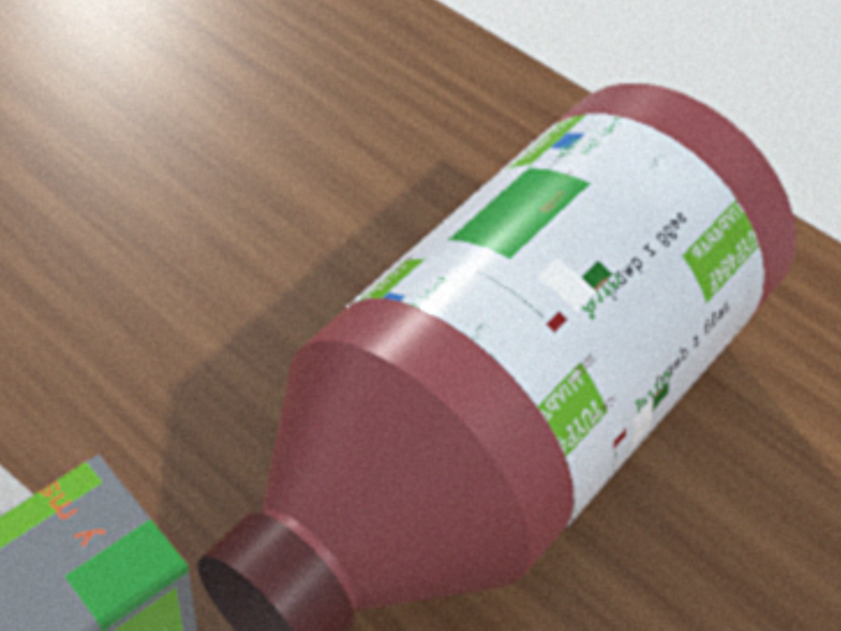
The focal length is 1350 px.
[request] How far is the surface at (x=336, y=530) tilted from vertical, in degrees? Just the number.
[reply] 52
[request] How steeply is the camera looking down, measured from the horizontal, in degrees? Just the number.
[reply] 52
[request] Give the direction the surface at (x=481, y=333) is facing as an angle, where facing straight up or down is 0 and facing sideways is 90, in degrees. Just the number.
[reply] 7
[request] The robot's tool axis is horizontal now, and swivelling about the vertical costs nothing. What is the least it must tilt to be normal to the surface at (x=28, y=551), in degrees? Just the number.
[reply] 90
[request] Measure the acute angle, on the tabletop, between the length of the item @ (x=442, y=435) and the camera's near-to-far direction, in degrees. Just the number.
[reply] 35
